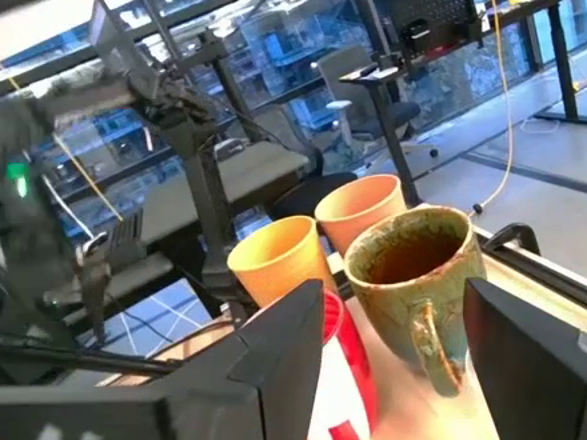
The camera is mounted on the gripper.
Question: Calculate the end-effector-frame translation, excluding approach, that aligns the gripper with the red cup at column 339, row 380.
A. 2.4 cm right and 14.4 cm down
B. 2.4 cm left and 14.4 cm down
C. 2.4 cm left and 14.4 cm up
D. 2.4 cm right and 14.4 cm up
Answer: B

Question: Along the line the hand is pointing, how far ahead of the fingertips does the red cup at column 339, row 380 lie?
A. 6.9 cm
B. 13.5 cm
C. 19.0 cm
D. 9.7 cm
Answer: B

